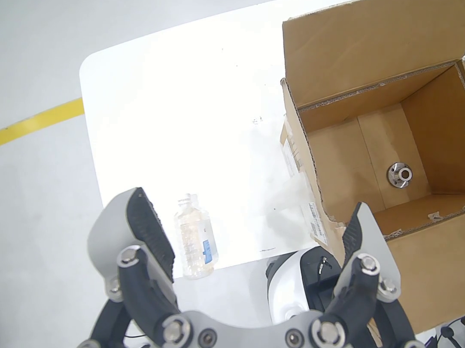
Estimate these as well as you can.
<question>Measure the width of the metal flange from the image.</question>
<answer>2.0 inches</answer>
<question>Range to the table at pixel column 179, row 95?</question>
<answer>19.0 inches</answer>
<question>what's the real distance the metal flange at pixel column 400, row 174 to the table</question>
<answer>21.1 inches</answer>
